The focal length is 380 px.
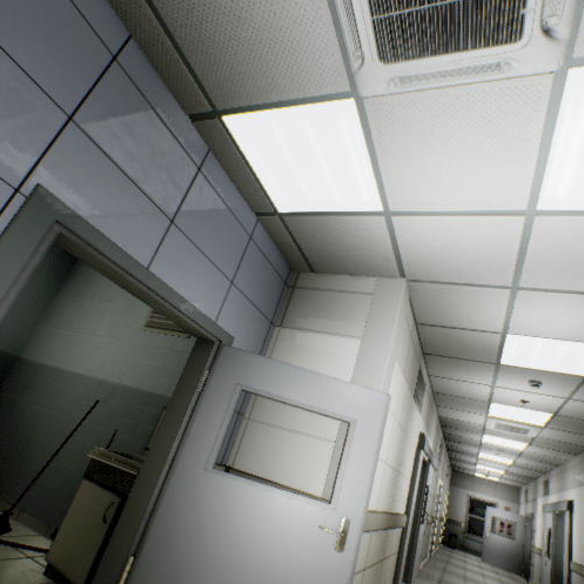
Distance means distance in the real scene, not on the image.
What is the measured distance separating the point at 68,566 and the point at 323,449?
6.96ft

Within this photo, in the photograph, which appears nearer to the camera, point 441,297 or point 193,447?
point 193,447

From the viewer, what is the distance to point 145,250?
255cm

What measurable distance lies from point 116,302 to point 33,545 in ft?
9.18

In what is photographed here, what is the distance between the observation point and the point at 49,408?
15.4 feet

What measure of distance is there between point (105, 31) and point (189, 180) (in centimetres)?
91

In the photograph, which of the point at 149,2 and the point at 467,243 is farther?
the point at 467,243

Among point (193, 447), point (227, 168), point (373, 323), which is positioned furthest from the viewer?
point (373, 323)

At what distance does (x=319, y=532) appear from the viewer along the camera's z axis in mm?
2572

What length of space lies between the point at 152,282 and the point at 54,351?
11.6ft

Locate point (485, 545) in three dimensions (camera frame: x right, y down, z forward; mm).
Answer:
(7729, 10116, 13773)

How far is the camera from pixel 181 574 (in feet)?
8.08

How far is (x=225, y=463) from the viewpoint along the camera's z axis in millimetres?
3453

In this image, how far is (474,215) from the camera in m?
2.70

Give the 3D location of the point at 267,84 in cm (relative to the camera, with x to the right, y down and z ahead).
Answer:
(-14, -123, 235)

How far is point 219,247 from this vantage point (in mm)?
3187

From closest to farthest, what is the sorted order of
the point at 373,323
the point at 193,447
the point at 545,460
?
the point at 193,447
the point at 373,323
the point at 545,460

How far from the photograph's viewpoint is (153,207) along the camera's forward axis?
2.59 meters

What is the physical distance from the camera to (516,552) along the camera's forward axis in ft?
42.5

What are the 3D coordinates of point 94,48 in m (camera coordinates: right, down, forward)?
(-1.05, -1.29, 2.20)

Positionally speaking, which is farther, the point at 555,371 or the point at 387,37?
the point at 555,371

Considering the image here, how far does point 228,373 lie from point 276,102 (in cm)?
198

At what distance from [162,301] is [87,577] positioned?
6.80 feet
